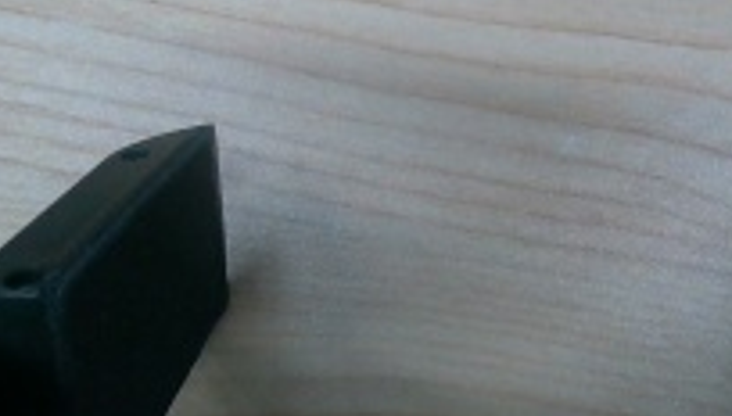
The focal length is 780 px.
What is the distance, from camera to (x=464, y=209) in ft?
0.414

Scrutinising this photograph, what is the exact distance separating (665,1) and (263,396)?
0.092 meters

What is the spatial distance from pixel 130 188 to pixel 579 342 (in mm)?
73

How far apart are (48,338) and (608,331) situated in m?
0.083

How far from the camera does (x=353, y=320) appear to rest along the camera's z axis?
0.126m

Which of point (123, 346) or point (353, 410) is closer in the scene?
point (123, 346)

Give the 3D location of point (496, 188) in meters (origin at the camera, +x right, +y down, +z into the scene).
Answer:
(0.021, -0.003, 0.126)

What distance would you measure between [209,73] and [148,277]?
0.062 m

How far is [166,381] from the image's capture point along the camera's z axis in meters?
0.087

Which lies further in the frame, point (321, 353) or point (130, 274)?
point (321, 353)

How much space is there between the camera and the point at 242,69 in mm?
135

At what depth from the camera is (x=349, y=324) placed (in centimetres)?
12.6

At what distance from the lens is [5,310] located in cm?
6.7

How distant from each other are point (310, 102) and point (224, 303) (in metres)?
0.036

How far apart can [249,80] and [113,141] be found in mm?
25

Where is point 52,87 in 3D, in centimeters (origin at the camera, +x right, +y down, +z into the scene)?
(-5.3, -2.1, 13.9)

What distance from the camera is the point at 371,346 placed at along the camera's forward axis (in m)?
0.125

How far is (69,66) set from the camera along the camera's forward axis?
0.139 meters

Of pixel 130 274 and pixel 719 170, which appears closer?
pixel 130 274

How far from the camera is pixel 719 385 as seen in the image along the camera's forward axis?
117 millimetres

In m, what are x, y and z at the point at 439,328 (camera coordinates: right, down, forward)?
(0.012, 0.019, 0.124)
